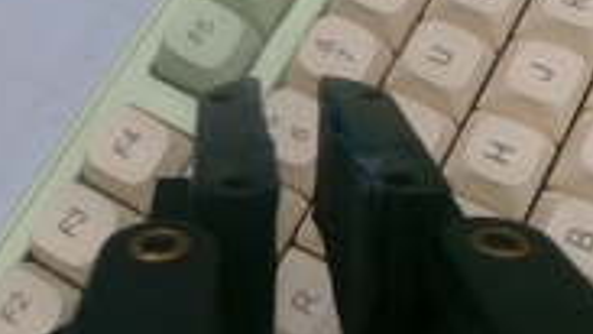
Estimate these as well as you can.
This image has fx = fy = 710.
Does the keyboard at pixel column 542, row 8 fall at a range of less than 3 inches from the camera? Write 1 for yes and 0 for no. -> 0
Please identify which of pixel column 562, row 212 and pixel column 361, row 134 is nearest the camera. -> Pixel column 361, row 134, by the look of it.
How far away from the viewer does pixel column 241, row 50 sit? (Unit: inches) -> Maybe 5.8 inches.
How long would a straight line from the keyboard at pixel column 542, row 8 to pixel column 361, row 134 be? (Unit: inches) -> 2.8 inches or so.
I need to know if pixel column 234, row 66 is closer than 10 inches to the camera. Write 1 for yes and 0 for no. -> 1
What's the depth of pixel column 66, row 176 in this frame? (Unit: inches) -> Maybe 5.6 inches.
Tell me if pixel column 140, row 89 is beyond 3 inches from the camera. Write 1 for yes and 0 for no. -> 1
